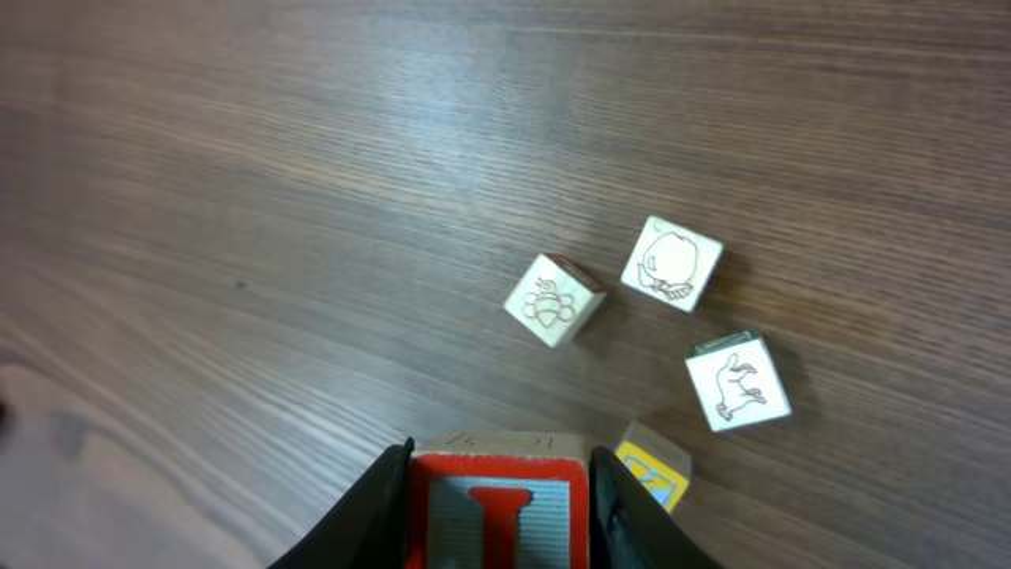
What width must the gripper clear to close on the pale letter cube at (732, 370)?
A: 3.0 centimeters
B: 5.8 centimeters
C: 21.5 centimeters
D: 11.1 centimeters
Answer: A
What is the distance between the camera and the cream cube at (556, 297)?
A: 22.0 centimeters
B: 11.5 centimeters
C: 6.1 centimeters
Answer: A
